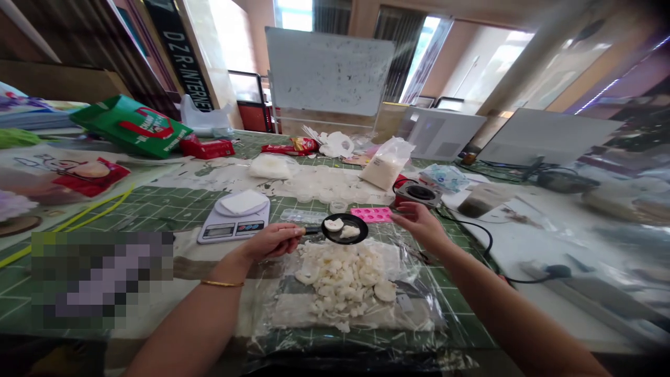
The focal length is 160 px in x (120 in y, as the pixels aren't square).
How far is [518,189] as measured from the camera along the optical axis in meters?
0.84

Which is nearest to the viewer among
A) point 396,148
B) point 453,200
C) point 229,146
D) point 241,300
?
point 241,300

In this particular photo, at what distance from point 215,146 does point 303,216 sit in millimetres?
622

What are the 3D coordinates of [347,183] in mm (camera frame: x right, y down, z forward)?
(38, -33, 642)

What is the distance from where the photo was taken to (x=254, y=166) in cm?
61.5

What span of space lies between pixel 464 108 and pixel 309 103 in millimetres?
2238

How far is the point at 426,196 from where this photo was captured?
517mm

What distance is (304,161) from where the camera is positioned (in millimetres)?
824

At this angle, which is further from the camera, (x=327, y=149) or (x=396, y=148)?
(x=327, y=149)

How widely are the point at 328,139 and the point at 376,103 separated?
1379 mm

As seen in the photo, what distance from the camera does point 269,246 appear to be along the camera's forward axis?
28.8cm

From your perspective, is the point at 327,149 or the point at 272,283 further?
the point at 327,149

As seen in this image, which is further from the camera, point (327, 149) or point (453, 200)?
point (327, 149)

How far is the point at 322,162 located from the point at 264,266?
0.65 meters

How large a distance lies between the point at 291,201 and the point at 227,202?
17.4 cm

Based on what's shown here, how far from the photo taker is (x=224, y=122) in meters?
1.04

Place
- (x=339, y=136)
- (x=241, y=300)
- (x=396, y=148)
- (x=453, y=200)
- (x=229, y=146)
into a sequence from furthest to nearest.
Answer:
(x=339, y=136), (x=229, y=146), (x=453, y=200), (x=396, y=148), (x=241, y=300)

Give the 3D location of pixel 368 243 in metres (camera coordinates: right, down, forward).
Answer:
(0.073, 0.173, 0.400)

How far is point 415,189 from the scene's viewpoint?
0.53 m

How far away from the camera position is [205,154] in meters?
0.72

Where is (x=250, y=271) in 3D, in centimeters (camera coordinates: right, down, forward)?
(-16.9, 20.8, 31.6)

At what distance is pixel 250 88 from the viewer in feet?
7.85

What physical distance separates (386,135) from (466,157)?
1648mm
